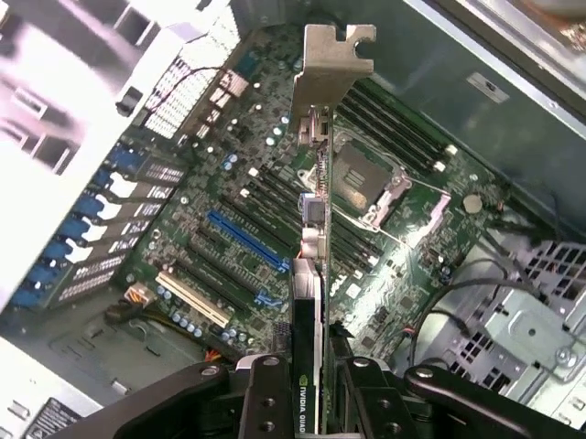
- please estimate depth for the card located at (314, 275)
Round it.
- 14 centimeters
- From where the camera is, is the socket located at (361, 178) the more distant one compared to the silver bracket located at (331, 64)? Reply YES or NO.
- YES
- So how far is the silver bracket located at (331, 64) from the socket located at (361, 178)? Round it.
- 26 centimeters
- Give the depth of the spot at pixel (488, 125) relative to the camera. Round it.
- 30 centimeters
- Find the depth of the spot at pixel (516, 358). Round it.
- 31 centimeters
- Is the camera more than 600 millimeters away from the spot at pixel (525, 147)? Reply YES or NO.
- NO
